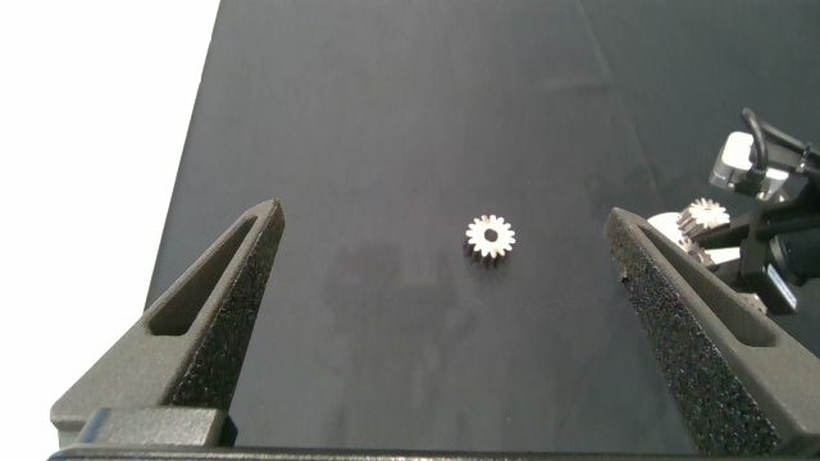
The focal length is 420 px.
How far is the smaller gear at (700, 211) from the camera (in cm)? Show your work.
True size ≈ 3.5 cm
Opposite edges: (696, 201), (707, 230)
Size in the image = √((707 - 696)² + (230 - 201)²) = 31 px
Distance = focal length × true size / size in the image = 420 × 3.5 / 31 = 47.4 cm
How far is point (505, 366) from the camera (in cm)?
40.4
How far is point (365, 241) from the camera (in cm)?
46.2
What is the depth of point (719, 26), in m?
0.666
